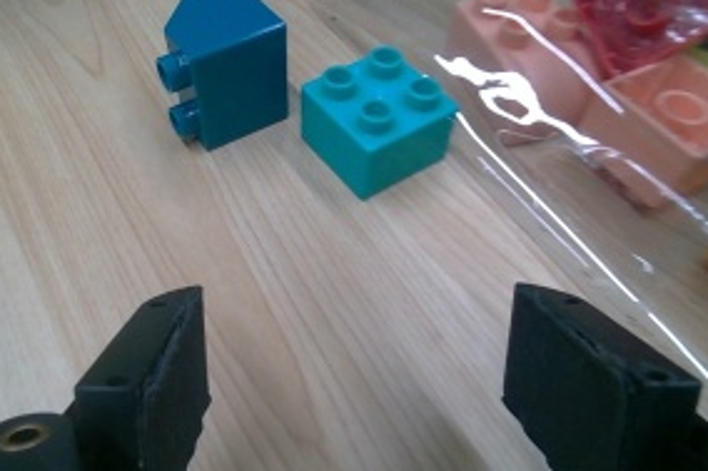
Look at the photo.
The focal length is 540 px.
(1) Width across the teal block at (x=380, y=110), please. Answer in cm. A rough figure will do. Leave out the unit.
Solution: 3
(2) How far is the teal block at (x=380, y=110) from me, looking through this camera? Answer in cm. A rough figure will do. Leave out the unit.
Solution: 14
